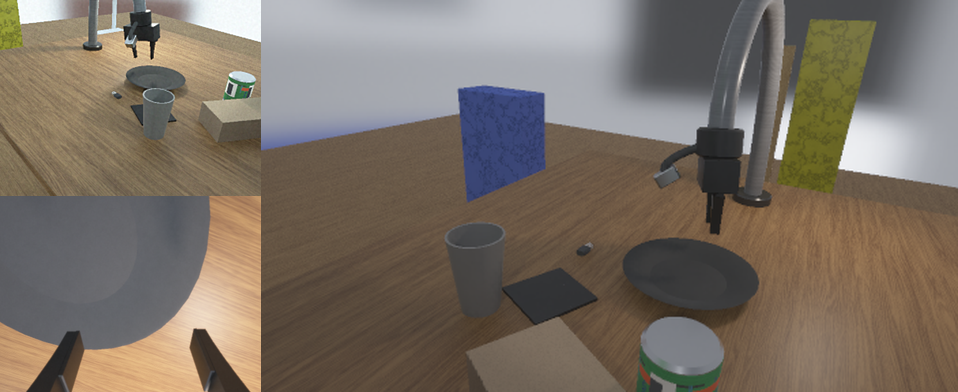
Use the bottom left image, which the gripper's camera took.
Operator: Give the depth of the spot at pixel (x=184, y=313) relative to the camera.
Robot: 161 mm
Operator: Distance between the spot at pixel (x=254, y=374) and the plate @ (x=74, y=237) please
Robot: 233 mm
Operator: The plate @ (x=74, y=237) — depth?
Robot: 138 mm
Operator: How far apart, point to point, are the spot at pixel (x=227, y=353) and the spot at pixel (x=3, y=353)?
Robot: 285 mm
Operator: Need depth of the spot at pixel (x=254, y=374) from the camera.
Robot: 189 mm
